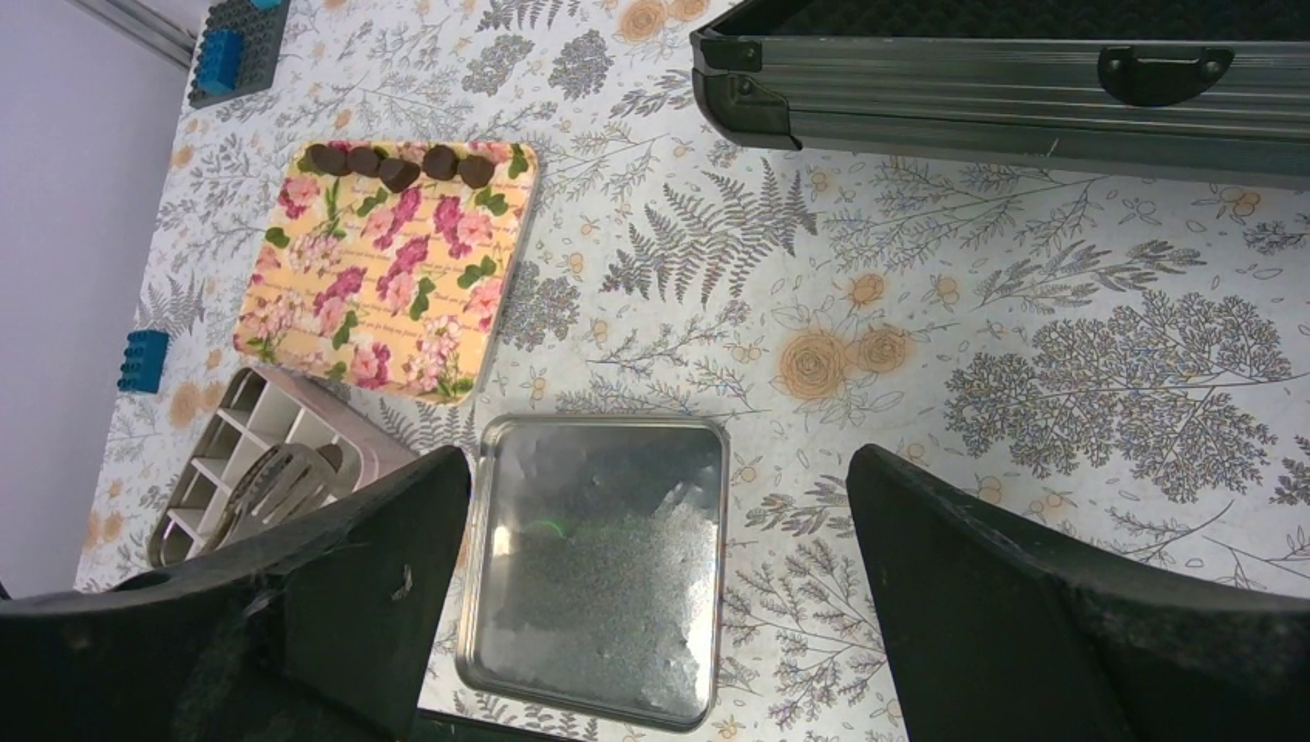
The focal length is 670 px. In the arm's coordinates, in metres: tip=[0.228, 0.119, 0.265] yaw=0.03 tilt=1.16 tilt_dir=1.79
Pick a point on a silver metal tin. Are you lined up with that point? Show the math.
Silver metal tin: at (589, 626)
Spot straight below the gripper: (848, 513)
Gap right in the picture ≈ -0.169 m
Gap up in the picture ≈ -0.067 m
Picture right, in the arm's axes = (cos(yaw), sin(yaw)) = (cos(0.03), sin(0.03)) = (1.000, 0.030)
Picture up, in the arm's axes = (-sin(yaw), cos(yaw)) = (-0.030, 1.000)
Move = gap right × picture right + gap up × picture up = -0.169 × (1.000, 0.030) + (-0.067) × (-0.030, 1.000) = (-0.167, -0.072) m
Goal = tip + move = (0.228, 0.119) + (-0.167, -0.072) = (0.061, 0.047) m
Length of the move = √((-0.167)² + (-0.072)²) = 0.182 m
Lined up (within 0.02 m)? 0.182 ≥ 0.02, so no
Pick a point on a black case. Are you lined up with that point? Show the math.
Black case: at (1148, 85)
Spot straight below the gripper: (848, 513)
Gap right in the picture ≈ 0.130 m
Gap up in the picture ≈ 0.121 m
Picture right, in the arm's axes = (cos(yaw), sin(yaw)) = (cos(0.03), sin(0.03)) = (1.000, 0.030)
Picture up, in the arm's axes = (-sin(yaw), cos(yaw)) = (-0.030, 1.000)
Move = gap right × picture right + gap up × picture up = 0.130 × (1.000, 0.030) + 0.121 × (-0.030, 1.000) = (0.126, 0.125) m
Goal = tip + move = (0.228, 0.119) + (0.126, 0.125) = (0.354, 0.244) m
Length of the move = √(0.126² + 0.125²) = 0.177 m
Lined up (within 0.02 m)? 0.177 ≥ 0.02, so no
